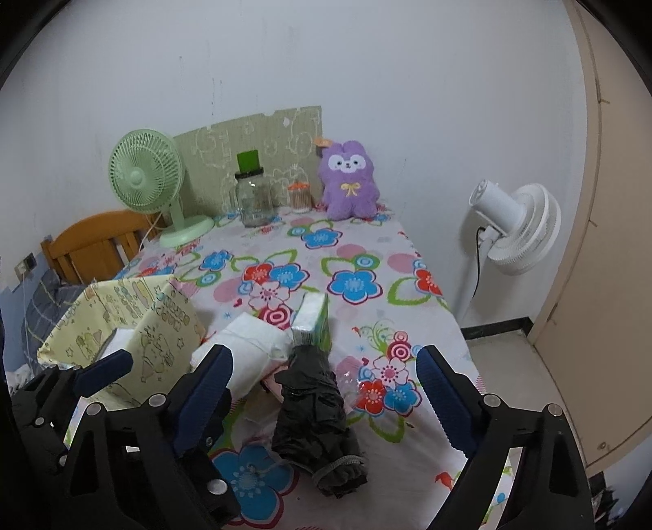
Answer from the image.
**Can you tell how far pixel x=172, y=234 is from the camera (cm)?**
Approx. 59.6 centimeters.

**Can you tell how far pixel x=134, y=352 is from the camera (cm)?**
Approx. 17.4 centimeters.

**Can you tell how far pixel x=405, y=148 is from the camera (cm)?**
Approx. 61.7 centimeters.

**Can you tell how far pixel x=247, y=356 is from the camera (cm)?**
Approx. 22.1 centimeters.

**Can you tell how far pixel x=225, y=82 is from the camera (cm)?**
Approx. 49.6 centimeters.

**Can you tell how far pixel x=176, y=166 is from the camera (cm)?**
Approx. 45.6 centimeters.

